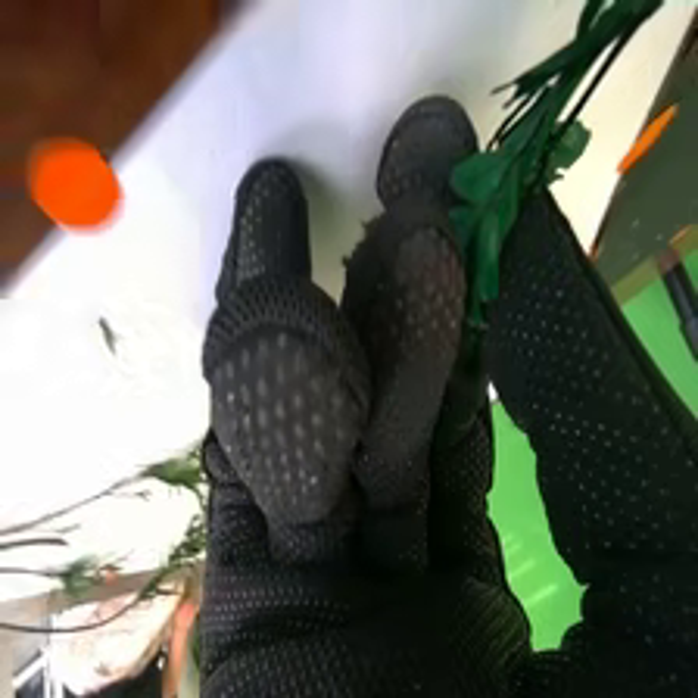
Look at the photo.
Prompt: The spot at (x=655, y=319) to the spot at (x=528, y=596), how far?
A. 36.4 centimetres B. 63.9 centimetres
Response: B

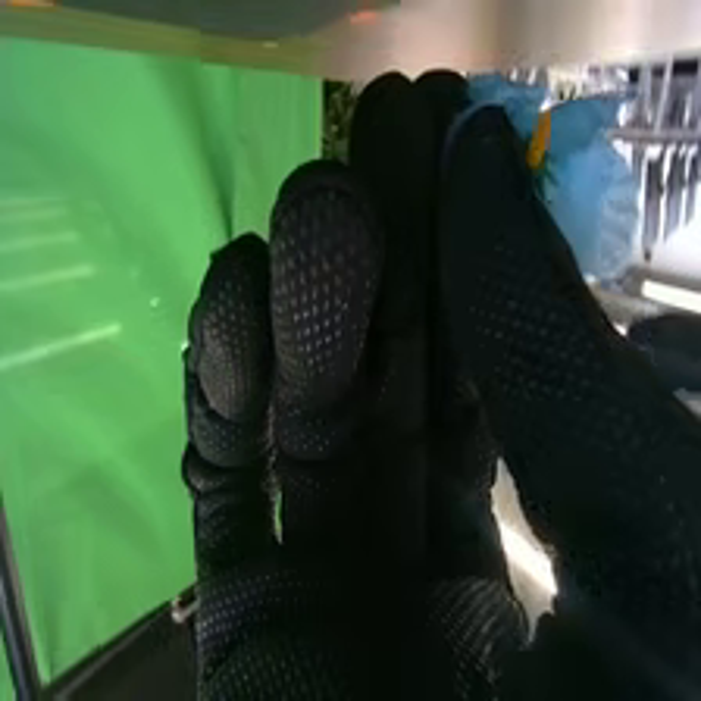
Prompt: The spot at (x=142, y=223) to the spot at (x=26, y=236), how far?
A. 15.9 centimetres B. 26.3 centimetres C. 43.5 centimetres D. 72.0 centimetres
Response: B

